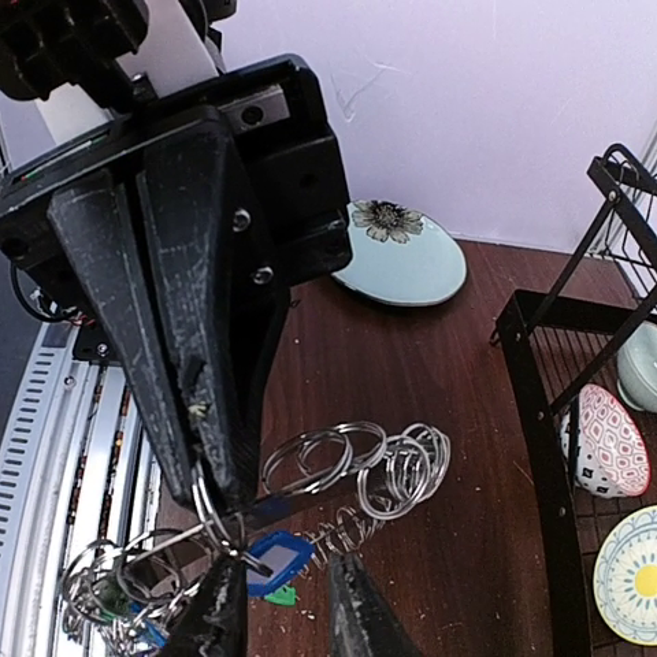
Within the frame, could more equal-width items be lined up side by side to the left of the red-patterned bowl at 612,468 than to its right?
Yes

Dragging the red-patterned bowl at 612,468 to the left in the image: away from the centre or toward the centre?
Toward the centre

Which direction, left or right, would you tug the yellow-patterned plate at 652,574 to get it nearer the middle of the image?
Left

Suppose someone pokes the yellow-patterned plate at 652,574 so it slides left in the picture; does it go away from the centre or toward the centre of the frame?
Toward the centre

